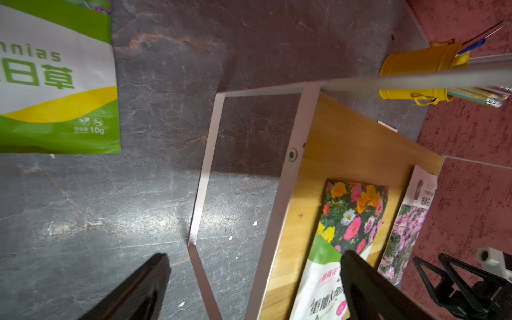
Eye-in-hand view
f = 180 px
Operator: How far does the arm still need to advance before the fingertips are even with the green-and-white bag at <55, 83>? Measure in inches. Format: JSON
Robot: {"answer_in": 3.8}
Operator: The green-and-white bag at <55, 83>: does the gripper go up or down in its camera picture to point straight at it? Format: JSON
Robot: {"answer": "up"}
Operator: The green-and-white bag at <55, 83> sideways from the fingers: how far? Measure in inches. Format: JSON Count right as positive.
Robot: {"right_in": -6.5}
